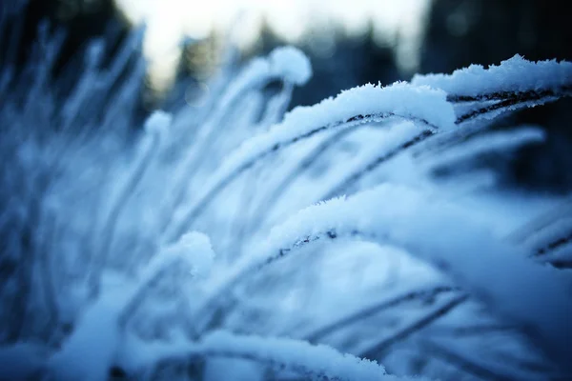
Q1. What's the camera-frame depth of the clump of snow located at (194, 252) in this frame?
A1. 17.2 centimeters

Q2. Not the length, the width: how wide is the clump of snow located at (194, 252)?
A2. 1.9 centimeters

